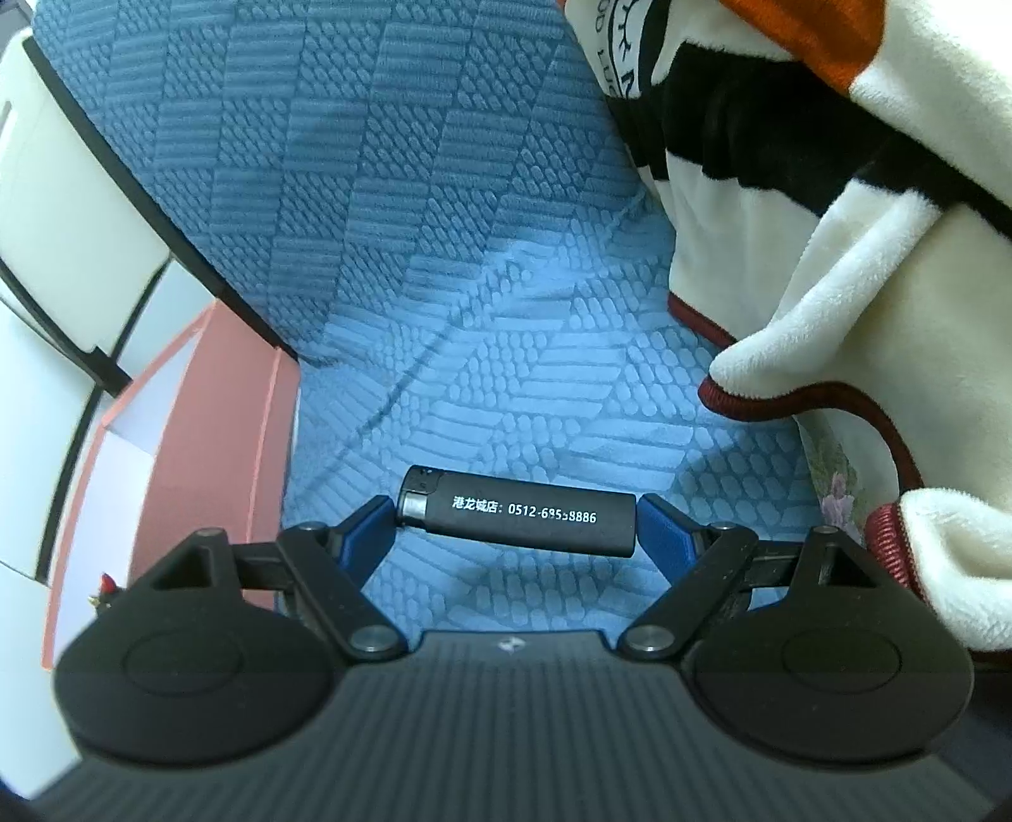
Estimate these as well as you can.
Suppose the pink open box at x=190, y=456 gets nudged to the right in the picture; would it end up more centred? Yes
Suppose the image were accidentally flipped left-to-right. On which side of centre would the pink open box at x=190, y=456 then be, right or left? Right
